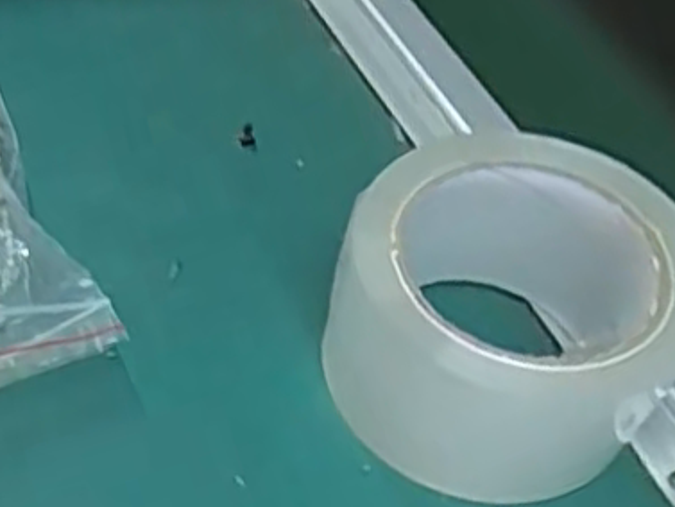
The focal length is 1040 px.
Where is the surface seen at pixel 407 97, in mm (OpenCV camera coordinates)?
(27, -66, 474)

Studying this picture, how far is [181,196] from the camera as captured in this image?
412 mm

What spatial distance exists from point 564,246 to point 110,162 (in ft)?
0.56

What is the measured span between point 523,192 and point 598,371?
0.08 metres

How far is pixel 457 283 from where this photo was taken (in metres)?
0.41

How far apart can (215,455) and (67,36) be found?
0.23m

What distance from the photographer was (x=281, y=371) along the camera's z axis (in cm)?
36.9

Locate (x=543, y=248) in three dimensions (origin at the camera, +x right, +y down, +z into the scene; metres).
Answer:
(0.068, -0.001, 0.391)

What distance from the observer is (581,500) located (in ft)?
1.18

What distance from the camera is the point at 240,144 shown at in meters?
0.44

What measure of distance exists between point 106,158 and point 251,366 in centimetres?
11.3

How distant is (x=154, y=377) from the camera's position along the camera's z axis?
0.35 meters

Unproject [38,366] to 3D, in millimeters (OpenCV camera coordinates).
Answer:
(-97, 36, 330)

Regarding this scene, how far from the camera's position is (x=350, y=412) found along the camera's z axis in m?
0.36

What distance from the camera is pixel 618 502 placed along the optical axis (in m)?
0.36

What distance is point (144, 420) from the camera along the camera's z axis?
1.130 feet

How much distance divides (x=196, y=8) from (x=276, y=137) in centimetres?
8.9
